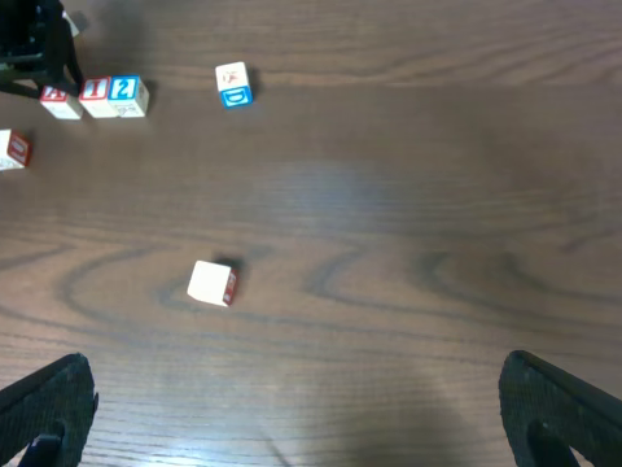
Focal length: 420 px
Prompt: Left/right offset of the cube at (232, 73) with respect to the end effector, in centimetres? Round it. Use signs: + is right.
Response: -6

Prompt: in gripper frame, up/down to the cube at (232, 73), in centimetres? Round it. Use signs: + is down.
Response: -4

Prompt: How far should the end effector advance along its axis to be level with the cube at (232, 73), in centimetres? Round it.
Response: 38

